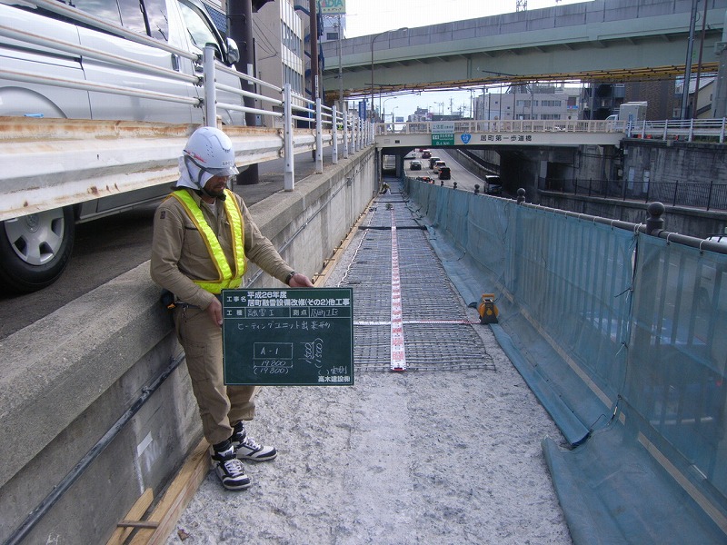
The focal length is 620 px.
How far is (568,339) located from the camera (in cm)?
565

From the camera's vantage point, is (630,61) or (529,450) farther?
(630,61)

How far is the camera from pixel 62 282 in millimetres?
4043

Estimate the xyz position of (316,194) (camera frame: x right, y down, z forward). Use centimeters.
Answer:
(-73, -121, 960)

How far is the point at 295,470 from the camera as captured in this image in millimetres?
4043

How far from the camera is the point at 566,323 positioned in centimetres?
574

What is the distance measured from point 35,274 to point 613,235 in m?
4.01

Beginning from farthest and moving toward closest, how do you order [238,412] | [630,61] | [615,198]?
[630,61]
[615,198]
[238,412]

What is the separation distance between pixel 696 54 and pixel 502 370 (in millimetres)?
48518

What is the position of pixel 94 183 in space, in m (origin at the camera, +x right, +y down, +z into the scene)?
(-1.55, -0.51, 3.54)

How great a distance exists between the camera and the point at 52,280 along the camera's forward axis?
3.93 metres

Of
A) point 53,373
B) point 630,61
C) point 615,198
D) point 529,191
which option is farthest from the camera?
point 529,191

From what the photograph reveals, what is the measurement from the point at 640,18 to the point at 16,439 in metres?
48.9

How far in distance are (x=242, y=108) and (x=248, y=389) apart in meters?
3.27

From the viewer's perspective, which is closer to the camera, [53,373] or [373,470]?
[53,373]

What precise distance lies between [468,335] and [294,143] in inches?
174

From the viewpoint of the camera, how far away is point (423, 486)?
391cm

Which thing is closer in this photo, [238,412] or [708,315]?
[708,315]

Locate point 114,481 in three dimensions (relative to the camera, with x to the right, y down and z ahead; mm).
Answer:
(-1231, 1037, 3047)

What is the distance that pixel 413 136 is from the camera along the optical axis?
4944cm

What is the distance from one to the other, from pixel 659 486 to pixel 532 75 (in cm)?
4943

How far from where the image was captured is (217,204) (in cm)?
360

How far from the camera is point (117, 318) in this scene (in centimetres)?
306
